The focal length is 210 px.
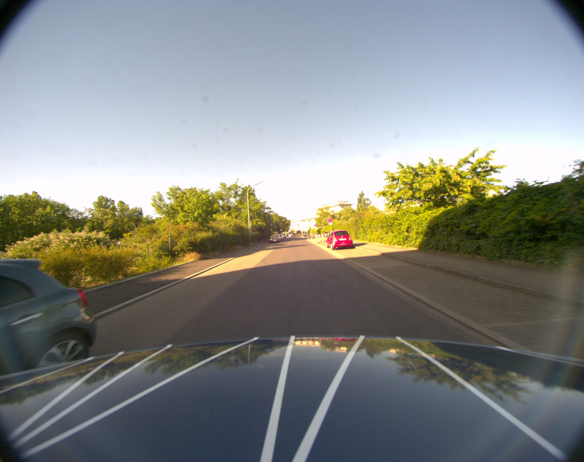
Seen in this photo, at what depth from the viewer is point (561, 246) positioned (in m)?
4.87

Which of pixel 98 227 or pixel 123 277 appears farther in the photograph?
pixel 98 227

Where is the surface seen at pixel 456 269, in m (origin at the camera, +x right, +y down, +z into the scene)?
(5.24, 1.16, 6.57)

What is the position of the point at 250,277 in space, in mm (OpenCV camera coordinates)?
(-1676, 1748, 8116)

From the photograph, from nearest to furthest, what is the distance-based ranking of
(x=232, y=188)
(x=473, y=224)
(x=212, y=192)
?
1. (x=473, y=224)
2. (x=232, y=188)
3. (x=212, y=192)

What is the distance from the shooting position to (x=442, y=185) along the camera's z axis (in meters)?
10.2

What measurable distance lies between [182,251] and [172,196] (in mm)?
25117

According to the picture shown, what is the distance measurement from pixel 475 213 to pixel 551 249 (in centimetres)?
232

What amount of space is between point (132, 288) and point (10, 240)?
73.6m

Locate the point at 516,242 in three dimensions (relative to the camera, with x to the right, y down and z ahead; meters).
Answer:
(6.24, 0.25, 5.73)

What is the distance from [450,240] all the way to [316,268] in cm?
570

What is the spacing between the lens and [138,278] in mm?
8792

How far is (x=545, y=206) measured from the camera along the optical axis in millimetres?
5160

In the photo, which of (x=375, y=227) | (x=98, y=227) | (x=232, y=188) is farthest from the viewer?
(x=98, y=227)

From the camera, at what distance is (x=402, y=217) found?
12.0m

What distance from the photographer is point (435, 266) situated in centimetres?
738

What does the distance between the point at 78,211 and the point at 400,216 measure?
109 meters

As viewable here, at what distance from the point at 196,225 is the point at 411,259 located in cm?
1530

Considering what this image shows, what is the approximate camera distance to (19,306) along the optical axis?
6.75ft

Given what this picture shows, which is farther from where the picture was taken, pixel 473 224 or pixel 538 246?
pixel 473 224

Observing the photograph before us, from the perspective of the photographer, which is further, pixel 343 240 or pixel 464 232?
pixel 343 240

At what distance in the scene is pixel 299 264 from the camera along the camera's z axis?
34.6 feet

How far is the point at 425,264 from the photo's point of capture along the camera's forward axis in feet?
26.1
